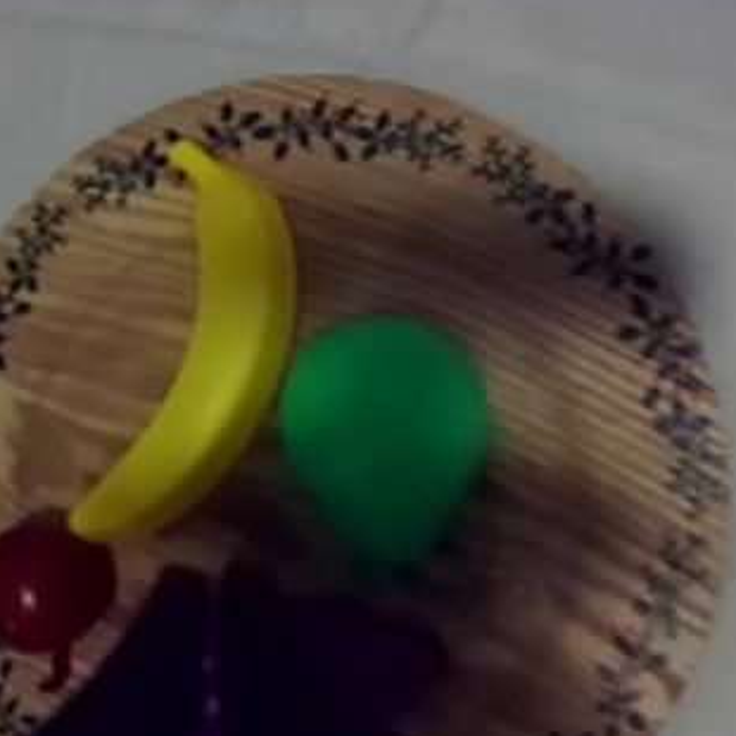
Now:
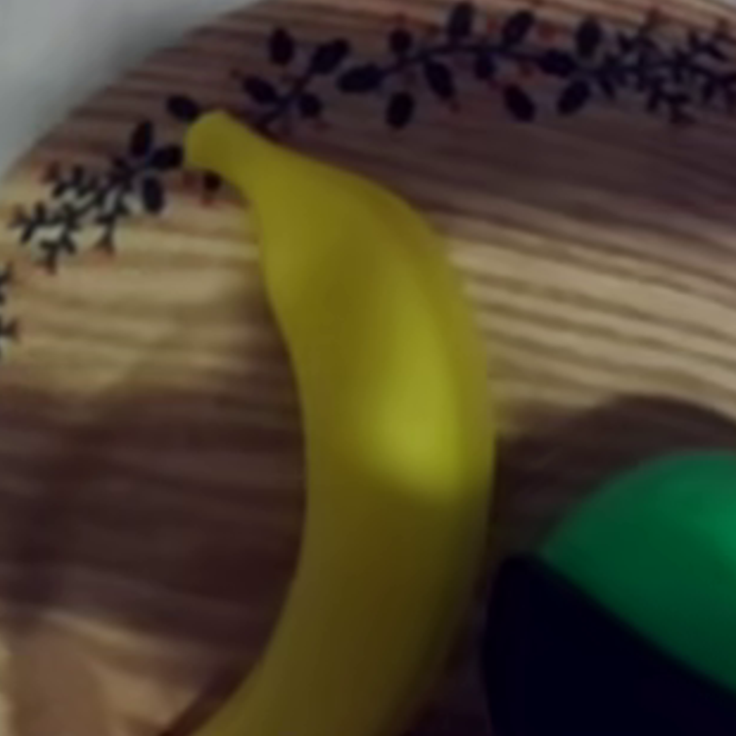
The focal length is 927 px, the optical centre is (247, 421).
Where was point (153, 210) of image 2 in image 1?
[149, 186]
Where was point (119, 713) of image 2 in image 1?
[79, 468]
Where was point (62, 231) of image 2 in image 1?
[100, 191]
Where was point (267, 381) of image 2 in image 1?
[190, 283]
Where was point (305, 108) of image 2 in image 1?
[233, 144]
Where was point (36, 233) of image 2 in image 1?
[85, 190]
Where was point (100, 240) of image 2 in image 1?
[119, 199]
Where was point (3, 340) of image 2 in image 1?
[57, 245]
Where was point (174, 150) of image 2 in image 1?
[164, 158]
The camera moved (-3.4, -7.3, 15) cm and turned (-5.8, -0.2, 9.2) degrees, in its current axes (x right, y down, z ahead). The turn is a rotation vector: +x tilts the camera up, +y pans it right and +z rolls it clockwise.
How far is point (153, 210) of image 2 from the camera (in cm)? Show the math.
Match in image 1: (149, 186)
Lens distortion: small
Corrected for the turn = (149, 186) rotated by (5.8, 0.2, -9.2) degrees = (104, 103)
Shift in y = 103 - 210 = -107 px
Pixels from centre = 103 - 421 = -318 px
Depth = (focal length · move down - pixels from centre · move ahead) / shift = (927 · (-7.3) - (-318) · 15) / (-107) = (-6767.1 - (-4770)) / (-107) = -1997.1 / (-107) = 18.7 cm
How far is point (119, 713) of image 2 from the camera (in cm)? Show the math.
Match in image 1: (79, 468)
Lens distortion: too large to triangulate
Depth by eye ≈ 19.9 cm
